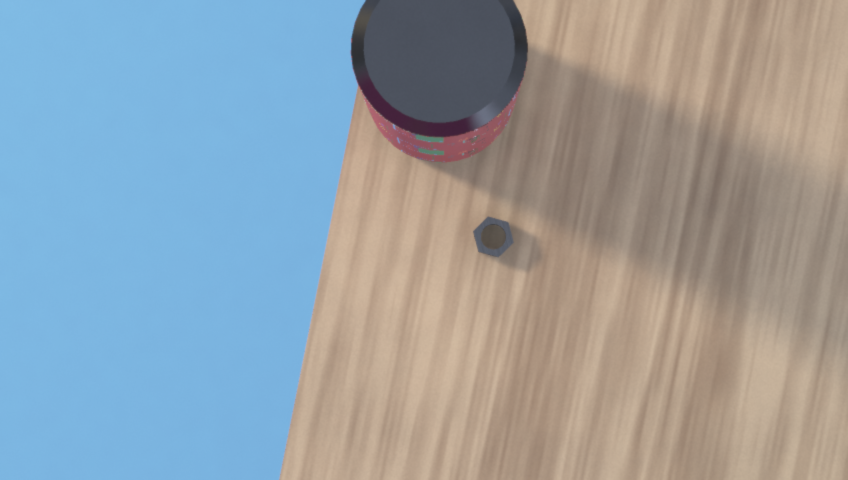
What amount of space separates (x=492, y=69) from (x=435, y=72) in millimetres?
17

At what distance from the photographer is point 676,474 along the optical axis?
2.728ft

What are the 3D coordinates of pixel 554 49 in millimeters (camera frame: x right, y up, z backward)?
(46, 67, -836)

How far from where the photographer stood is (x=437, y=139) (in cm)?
71.5

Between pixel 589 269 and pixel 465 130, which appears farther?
pixel 589 269

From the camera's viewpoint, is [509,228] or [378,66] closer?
[378,66]

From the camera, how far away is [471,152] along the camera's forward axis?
809 millimetres

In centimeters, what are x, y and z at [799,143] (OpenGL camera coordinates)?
(13.3, 3.4, -83.4)

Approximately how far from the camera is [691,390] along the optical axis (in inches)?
32.77

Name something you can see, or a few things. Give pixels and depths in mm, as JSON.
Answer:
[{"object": "nut", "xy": [507, 234], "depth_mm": 828}]

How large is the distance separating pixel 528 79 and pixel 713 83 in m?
0.065

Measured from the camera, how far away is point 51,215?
5.083 ft

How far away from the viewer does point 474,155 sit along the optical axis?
2.741 ft

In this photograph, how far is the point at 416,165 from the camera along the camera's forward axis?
0.836 meters

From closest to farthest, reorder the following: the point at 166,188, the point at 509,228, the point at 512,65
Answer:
1. the point at 512,65
2. the point at 509,228
3. the point at 166,188

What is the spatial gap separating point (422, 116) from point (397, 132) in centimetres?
3.3

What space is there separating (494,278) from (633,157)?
2.57 inches

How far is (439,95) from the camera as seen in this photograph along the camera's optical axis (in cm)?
70.2
